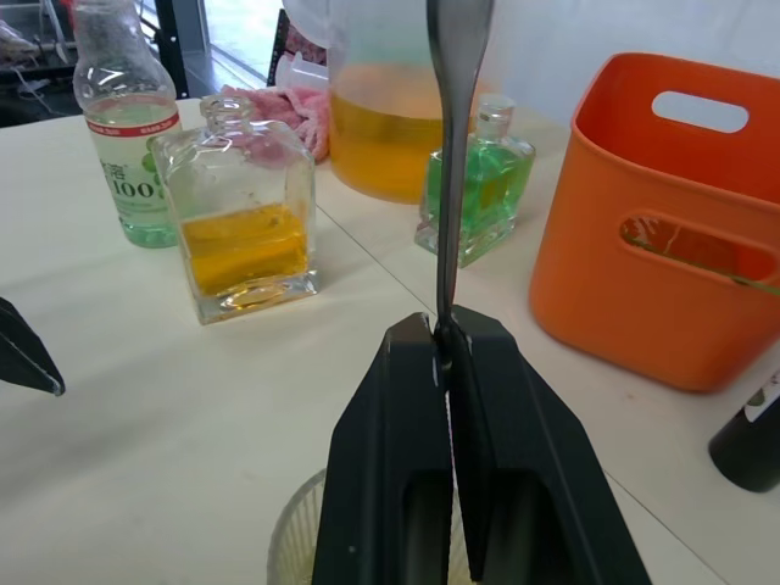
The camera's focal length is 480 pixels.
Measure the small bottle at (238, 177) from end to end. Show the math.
Physical size ≈ 14.7 cm
Edges: (216, 96), (274, 304)
Apparent size = √((274 − 216)² + (304 − 96)²) = 216 px
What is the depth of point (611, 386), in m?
0.329
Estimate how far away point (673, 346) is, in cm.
31.2
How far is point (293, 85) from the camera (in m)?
0.595
